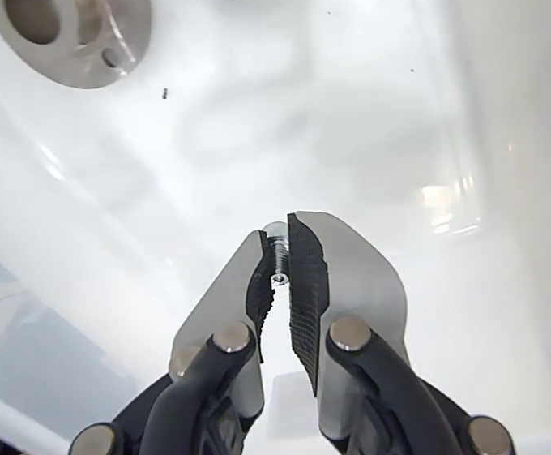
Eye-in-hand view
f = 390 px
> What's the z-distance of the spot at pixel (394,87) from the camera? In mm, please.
Maybe 142 millimeters.
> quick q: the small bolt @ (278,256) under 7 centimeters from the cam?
nope
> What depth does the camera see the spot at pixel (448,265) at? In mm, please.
Around 188 millimeters.
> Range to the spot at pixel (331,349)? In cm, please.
Its depth is about 8.3 centimeters.
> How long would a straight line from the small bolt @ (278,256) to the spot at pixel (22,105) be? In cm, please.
Somewhere around 12.9 centimeters.
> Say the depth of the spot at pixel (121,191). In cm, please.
About 19.1 centimeters from the camera.
